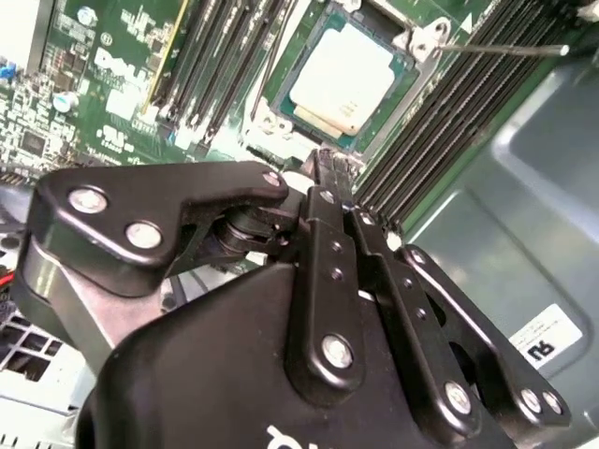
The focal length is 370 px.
<question>What is the direct line distance between the point at (x=427, y=120) and the cpu at (x=342, y=72)?
(A) 56 mm
(B) 36 mm</question>
<answer>(A) 56 mm</answer>
<question>Now find how far the point at (x=145, y=377) is from the point at (x=260, y=186).
(A) 67 mm
(B) 133 mm
(C) 94 mm
(D) 47 mm</question>
<answer>(A) 67 mm</answer>
<question>Of the point at (x=260, y=186) and the cpu at (x=342, y=72), which has the smaller depth?
(A) the cpu at (x=342, y=72)
(B) the point at (x=260, y=186)</question>
<answer>(B) the point at (x=260, y=186)</answer>
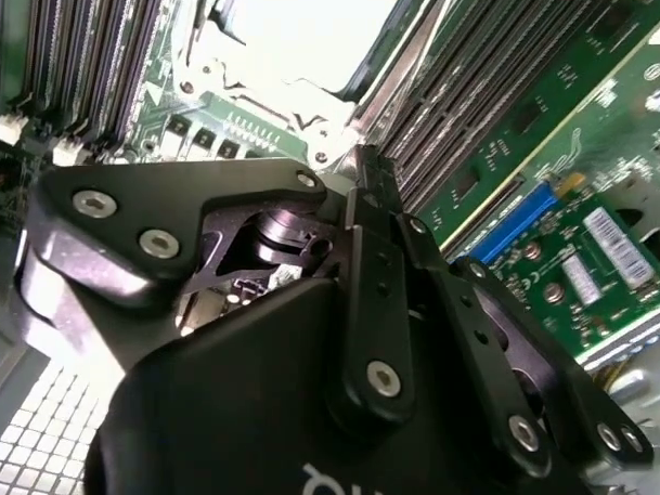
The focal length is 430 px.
<question>What is the direct line distance between the cpu cover at (x=209, y=60) and the point at (x=470, y=284)?
(A) 111 mm
(B) 59 mm</question>
<answer>(A) 111 mm</answer>
<question>Now find how far the point at (x=534, y=385) is from the point at (x=363, y=301).
(A) 215 mm
(B) 110 mm
(C) 418 mm
(D) 57 mm</question>
<answer>(D) 57 mm</answer>
<question>Of the cpu cover at (x=209, y=60) and the point at (x=470, y=284), which has the smaller depth?
(A) the point at (x=470, y=284)
(B) the cpu cover at (x=209, y=60)</question>
<answer>(A) the point at (x=470, y=284)</answer>
